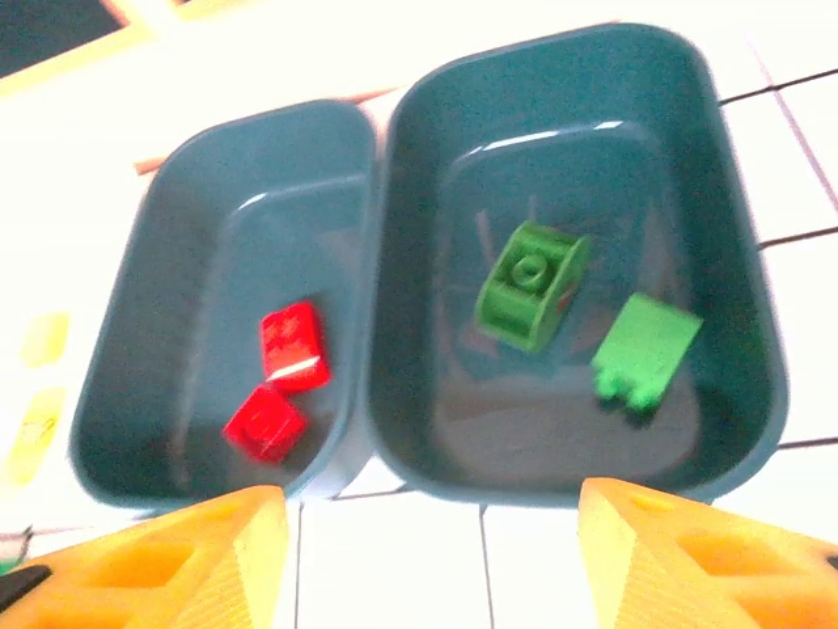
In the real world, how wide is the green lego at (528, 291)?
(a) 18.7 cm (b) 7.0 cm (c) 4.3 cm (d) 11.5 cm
(c)
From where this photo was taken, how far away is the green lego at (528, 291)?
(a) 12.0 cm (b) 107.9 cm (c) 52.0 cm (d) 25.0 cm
(d)
